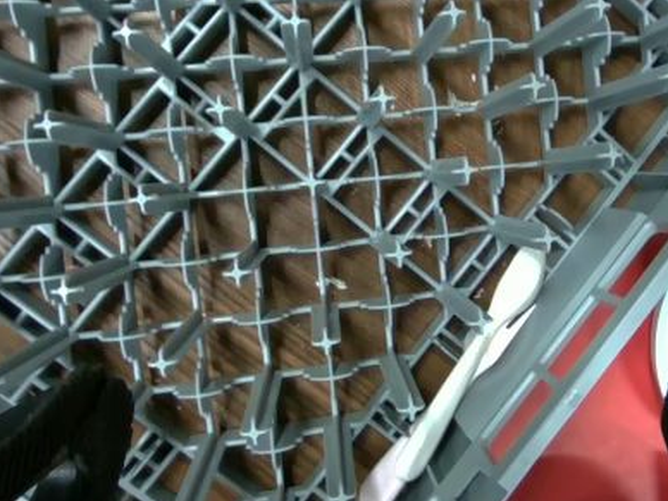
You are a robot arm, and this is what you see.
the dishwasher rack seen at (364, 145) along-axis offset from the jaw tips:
25.1 cm
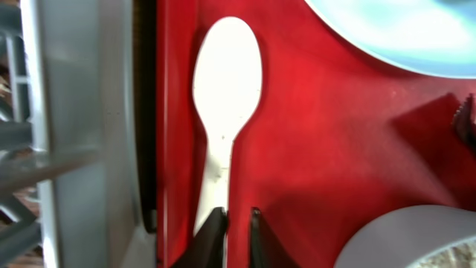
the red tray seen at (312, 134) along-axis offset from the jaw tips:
4.5 cm
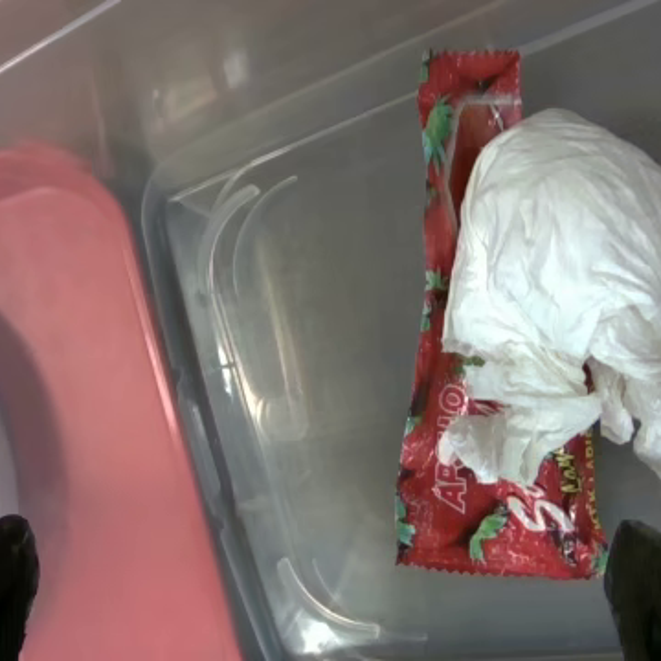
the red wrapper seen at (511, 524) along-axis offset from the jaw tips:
4.9 cm
